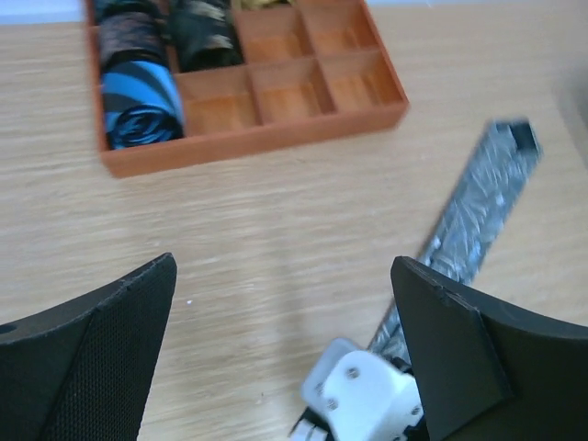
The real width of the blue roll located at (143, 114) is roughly 2.9 in.
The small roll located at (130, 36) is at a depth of 15.0 in.
